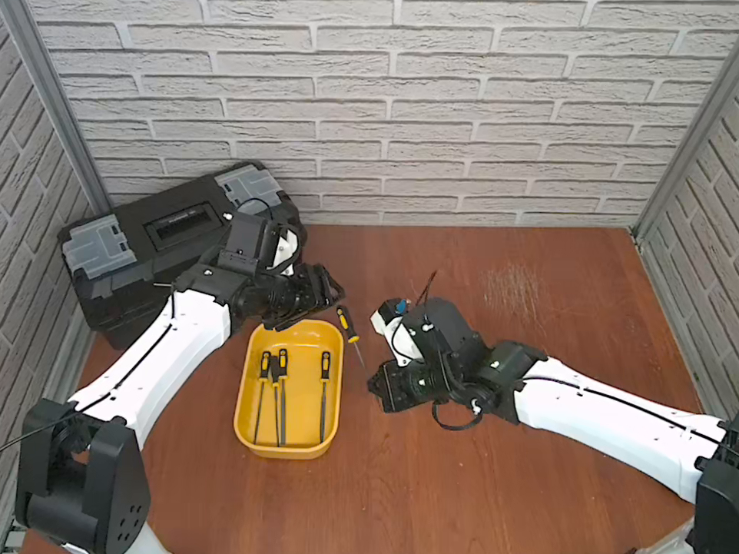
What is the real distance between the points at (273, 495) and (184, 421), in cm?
20.4
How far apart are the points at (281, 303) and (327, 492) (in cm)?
33.7
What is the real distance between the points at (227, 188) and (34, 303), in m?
0.392
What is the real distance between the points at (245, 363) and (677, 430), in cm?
64.7
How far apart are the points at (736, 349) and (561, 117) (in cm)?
51.8
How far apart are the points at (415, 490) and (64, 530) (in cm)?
55.1
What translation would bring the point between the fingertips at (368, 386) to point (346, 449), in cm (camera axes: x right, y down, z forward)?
-3.4, 11.8, 8.4
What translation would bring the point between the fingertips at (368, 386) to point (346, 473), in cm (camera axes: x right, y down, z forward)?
-3.2, 15.0, 6.0
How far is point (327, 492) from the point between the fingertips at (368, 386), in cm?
19.0
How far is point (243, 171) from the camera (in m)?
1.086
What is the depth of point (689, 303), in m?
1.110
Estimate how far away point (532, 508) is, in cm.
86.0
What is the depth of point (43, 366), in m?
1.003
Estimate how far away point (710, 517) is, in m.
0.445
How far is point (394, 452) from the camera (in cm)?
91.4
